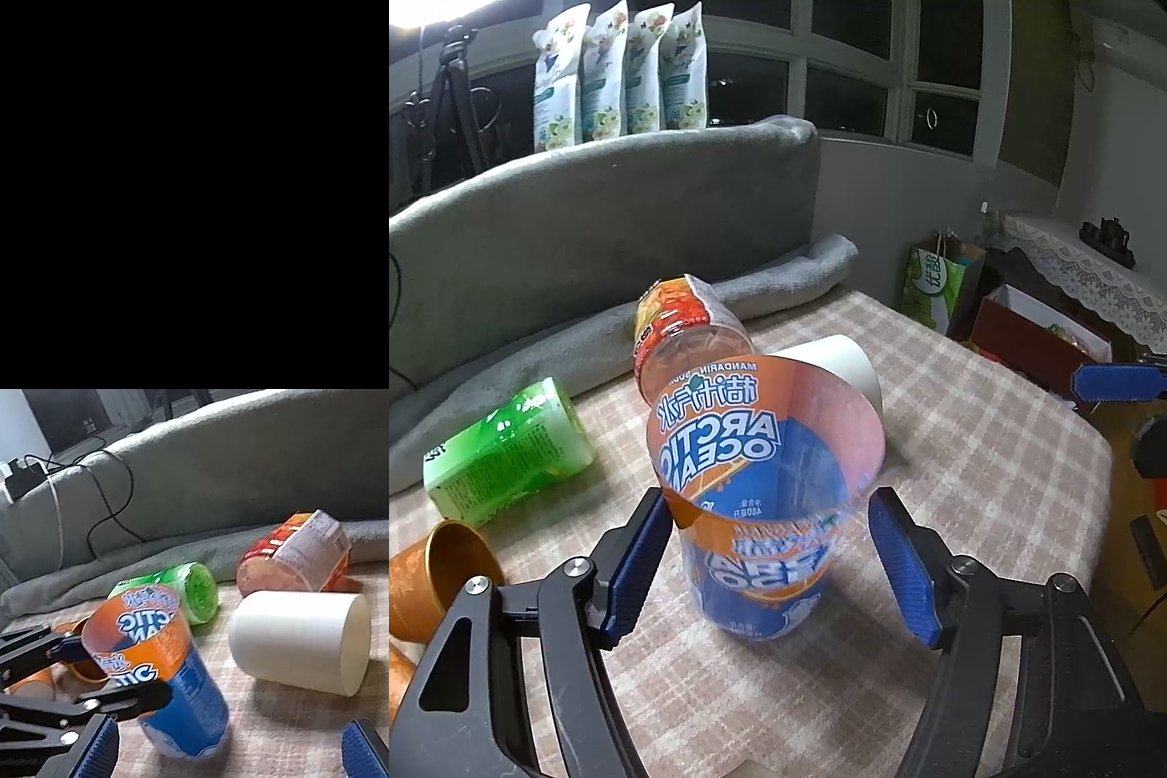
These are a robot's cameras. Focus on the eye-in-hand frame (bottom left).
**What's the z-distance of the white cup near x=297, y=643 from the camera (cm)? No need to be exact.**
around 24 centimeters

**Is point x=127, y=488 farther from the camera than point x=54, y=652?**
yes

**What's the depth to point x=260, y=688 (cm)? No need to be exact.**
around 30 centimeters

